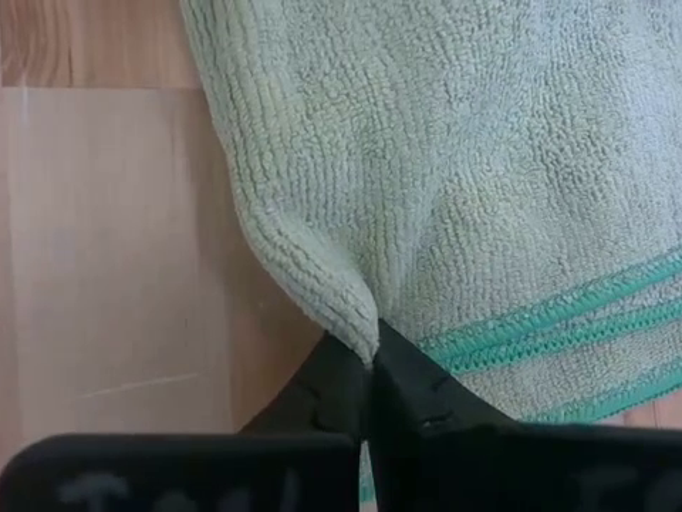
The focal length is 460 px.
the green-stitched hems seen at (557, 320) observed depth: 0.127 m
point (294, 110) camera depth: 0.105 m
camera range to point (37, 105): 0.095 m
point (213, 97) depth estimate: 0.103 m
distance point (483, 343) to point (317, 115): 0.070 m
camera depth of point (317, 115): 0.106 m
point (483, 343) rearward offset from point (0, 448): 0.032 m
